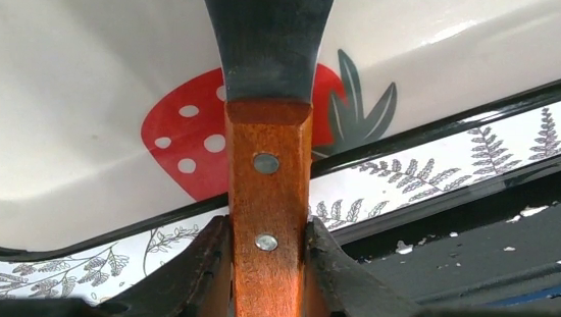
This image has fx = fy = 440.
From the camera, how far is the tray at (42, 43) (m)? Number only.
0.123
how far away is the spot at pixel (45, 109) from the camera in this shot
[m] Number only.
0.138
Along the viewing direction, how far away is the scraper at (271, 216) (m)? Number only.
0.127
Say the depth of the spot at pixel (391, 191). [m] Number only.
0.164
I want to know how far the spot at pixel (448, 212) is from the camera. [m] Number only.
0.175
